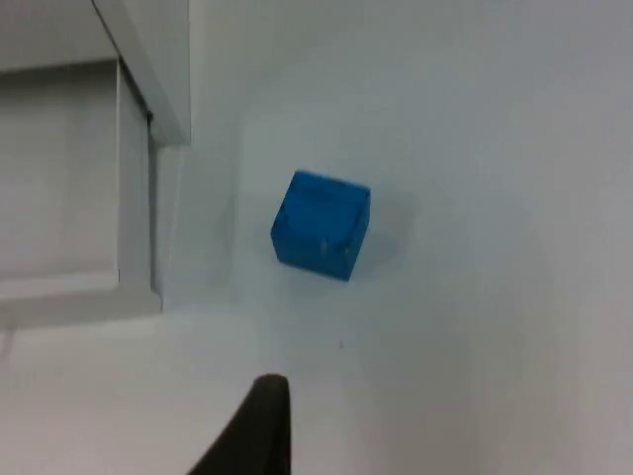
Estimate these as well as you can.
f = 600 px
Set the gripper width for the blue block: how wide is it, in inches? Format: JSON
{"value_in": 2.4}
